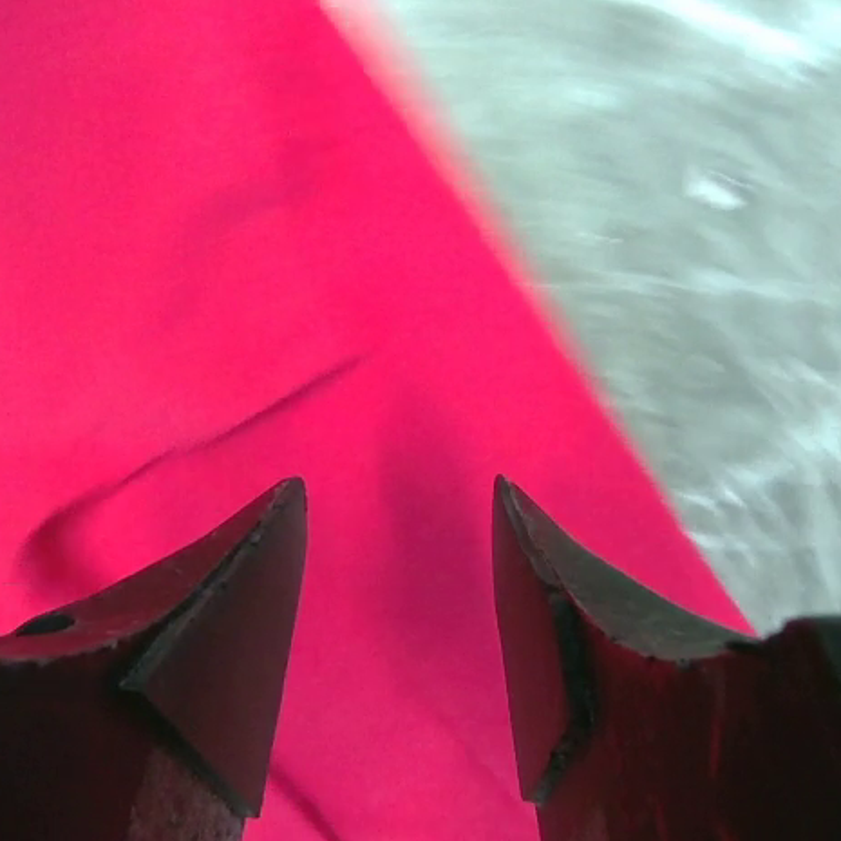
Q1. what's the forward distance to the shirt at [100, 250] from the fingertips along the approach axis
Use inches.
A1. 2.6

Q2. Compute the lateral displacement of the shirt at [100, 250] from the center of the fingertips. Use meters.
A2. left by 0.078

